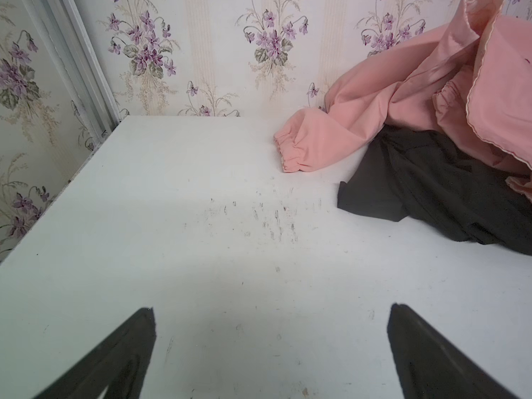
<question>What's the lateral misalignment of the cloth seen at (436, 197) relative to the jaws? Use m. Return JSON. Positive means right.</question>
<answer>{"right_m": 0.189}</answer>
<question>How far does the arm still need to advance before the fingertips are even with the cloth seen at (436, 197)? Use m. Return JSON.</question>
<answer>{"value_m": 0.175}</answer>
